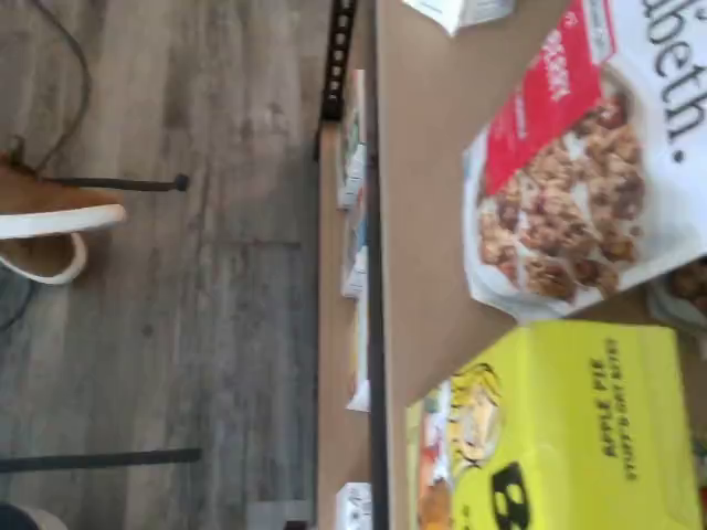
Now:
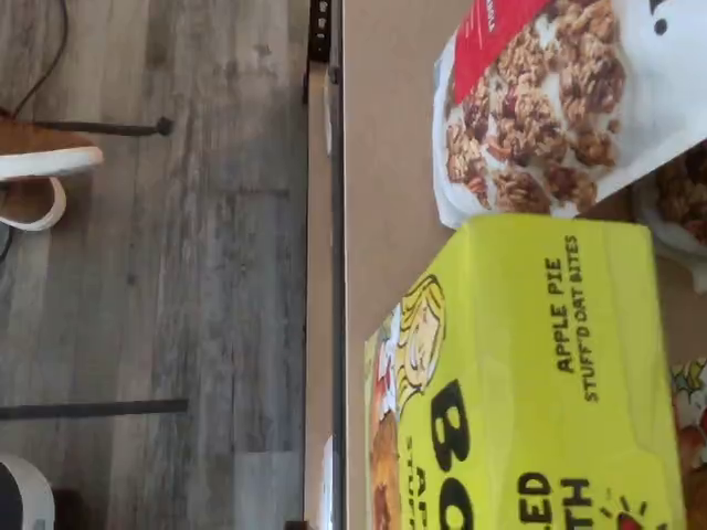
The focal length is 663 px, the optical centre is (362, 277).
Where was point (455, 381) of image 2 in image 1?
[516, 462]
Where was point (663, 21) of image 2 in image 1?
[681, 152]
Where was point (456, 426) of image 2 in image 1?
[518, 501]
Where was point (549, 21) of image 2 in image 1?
[577, 138]
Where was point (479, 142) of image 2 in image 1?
[511, 232]
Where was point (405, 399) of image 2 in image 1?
[460, 470]
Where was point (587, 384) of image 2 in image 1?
[627, 466]
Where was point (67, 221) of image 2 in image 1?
[87, 274]
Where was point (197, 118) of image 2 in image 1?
[212, 174]
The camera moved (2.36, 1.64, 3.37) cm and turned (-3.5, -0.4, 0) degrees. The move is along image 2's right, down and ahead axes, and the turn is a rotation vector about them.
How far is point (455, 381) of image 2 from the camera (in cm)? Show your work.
Match in image 1: (516, 462)
Lens distortion: small
With the camera's turn undone = (516, 462) rotated by (3.5, 0.4, 0) degrees = (519, 419)
Parallax in x = 519 − 455 = 64 px
Pixels from centre = 519 − 362 = 157 px
Depth = (focal length × move right − pixels from centre × move ahead) / parallax = (663 × 2.36 − 157 × 3.37) / 64 = (1564.68 − 529.09) / 64 = 1035.59 / 64 = 16.2 cm
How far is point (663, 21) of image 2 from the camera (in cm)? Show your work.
Match in image 1: (681, 152)
Lens distortion: small
With the camera's turn undone = (681, 152) rotated by (3.5, 0.4, 0) degrees = (691, 109)
Parallax in y = 109 − 21 = 88 px
Pixels from centre = 109 − 277 = -168 px
Depth = (focal length × move down − pixels from centre × move ahead) / parallax = (663 × 1.64 − (-168) × 3.37) / 88 = (1087.32 − (-566.16)) / 88 = 1653.48 / 88 = 18.8 cm
